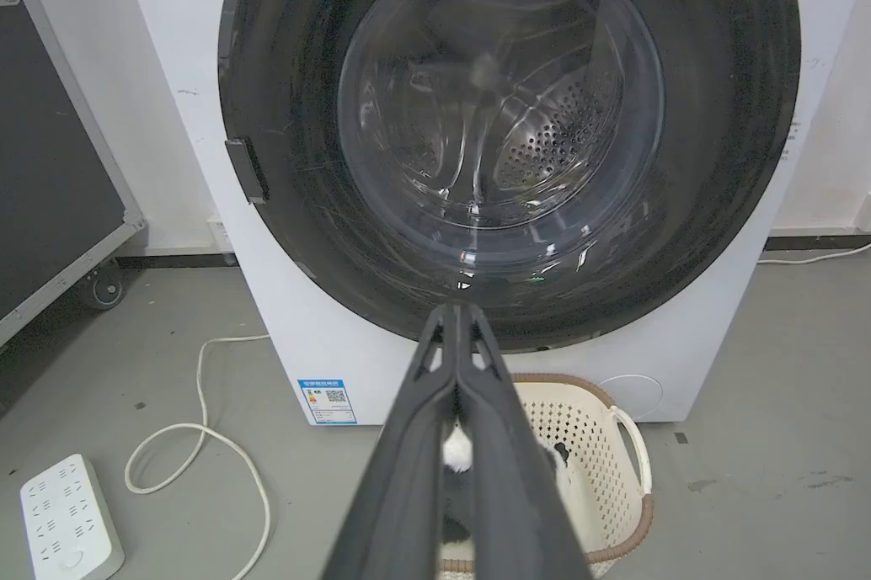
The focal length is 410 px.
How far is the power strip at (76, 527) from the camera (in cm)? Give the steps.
Physical size ≈ 11.5 cm
Opposite edges: (28, 545), (110, 515)
Apparent size = √((110 - 28)² + (545 - 515)²) = 87 px
Depth = focal length · physical size / apparent size = 410 · 11.5 / 87 = 54.2 cm
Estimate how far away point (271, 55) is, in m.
0.334
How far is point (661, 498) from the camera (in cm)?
57.9
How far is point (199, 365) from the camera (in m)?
0.851
